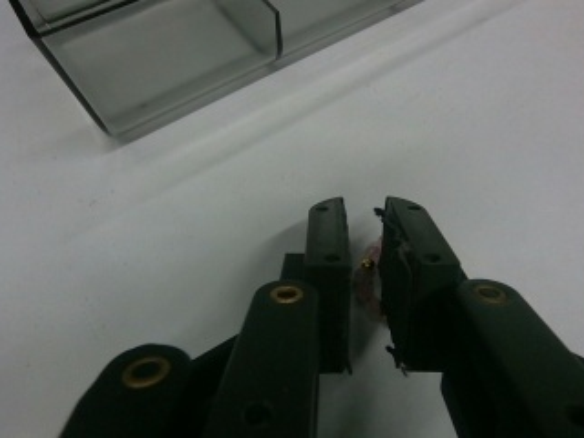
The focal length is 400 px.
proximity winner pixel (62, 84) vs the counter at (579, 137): The counter at (579, 137).
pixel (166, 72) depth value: 4.7in.
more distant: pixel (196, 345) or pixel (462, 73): Pixel (462, 73).
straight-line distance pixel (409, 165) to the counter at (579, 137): 2.4in.
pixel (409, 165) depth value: 5.0in.
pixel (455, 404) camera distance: 2.7in.
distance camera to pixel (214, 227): 4.8in.
